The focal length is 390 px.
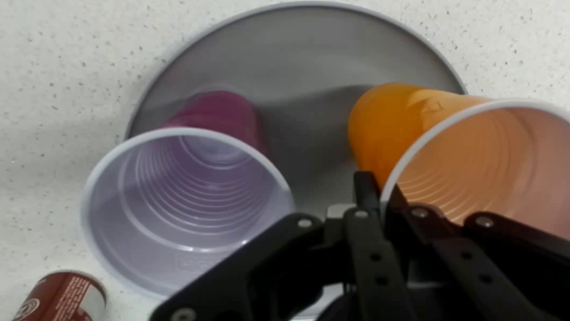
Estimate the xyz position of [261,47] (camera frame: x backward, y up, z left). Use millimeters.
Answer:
(-257, 74, 16)

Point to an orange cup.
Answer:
(398, 128)

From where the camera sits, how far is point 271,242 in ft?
0.365

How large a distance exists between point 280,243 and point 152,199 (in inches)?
5.45

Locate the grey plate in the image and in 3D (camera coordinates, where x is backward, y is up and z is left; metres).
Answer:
[302,47], at (-0.259, 0.075, -0.012)

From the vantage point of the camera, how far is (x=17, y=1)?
0.785 ft

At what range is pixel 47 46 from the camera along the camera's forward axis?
9.92 inches

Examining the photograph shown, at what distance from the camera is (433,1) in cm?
25.3

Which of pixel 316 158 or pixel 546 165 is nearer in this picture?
pixel 546 165

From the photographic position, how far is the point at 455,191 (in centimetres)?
21.3

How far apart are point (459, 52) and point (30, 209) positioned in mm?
335

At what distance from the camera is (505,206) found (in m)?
0.190

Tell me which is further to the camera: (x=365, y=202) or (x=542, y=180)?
(x=542, y=180)

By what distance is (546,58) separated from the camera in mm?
275

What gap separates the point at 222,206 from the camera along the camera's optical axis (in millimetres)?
257

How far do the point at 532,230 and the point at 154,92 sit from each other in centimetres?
23.0

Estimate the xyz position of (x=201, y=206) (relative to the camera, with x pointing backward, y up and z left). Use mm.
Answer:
(-255, -30, 54)

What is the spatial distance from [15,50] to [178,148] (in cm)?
11.5

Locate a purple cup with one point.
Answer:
(227, 114)

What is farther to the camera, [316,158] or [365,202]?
[316,158]
